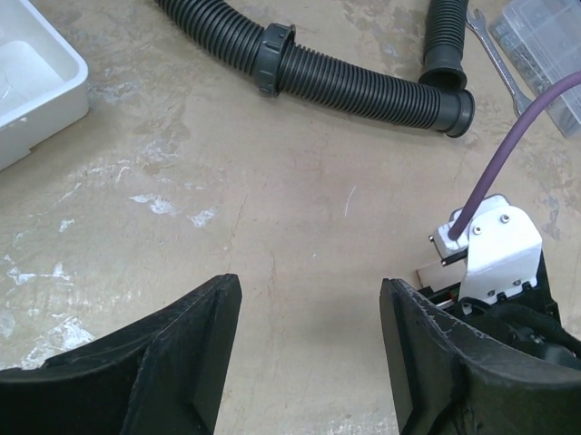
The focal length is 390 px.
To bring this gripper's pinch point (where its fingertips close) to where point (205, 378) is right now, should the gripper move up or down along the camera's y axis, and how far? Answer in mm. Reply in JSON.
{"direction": "down", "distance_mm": 19}

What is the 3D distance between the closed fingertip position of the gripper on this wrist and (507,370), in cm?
9.0

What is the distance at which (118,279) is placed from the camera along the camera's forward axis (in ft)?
1.100

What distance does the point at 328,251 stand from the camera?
38.5cm

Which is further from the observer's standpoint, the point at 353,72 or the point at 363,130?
the point at 363,130

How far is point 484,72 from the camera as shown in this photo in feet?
1.612

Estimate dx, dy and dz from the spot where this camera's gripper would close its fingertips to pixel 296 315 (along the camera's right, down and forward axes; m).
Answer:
(-0.001, 0.066, 0.216)

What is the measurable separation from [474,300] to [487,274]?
0.029 metres

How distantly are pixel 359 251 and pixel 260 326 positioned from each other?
122mm

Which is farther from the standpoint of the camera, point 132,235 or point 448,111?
point 448,111

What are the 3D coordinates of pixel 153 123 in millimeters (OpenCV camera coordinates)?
(-123, -86, 370)

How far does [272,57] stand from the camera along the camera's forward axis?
351 mm

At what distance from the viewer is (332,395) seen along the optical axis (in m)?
0.357

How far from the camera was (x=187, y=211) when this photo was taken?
360mm

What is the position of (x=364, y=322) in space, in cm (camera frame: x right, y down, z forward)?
(7.3, 10.4, 37.9)

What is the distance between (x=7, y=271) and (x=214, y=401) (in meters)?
0.278

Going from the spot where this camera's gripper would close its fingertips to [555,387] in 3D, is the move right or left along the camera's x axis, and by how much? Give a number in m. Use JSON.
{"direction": "right", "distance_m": 0.021}

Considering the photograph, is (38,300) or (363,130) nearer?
(38,300)

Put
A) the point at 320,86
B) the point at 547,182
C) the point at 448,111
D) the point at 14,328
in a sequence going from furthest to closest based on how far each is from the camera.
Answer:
the point at 547,182 → the point at 448,111 → the point at 320,86 → the point at 14,328

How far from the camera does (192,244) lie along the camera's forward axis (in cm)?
35.5

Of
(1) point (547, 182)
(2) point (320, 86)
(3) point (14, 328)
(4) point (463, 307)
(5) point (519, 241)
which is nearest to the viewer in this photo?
(5) point (519, 241)

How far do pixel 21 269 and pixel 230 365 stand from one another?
0.180 metres

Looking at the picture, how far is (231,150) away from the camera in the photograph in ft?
1.253

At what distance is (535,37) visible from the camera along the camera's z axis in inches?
19.04

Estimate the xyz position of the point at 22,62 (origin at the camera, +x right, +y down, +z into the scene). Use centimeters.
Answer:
(-22.1, -12.8, 34.6)

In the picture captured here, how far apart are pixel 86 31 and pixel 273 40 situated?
0.172 m

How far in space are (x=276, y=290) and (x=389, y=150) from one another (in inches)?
7.83
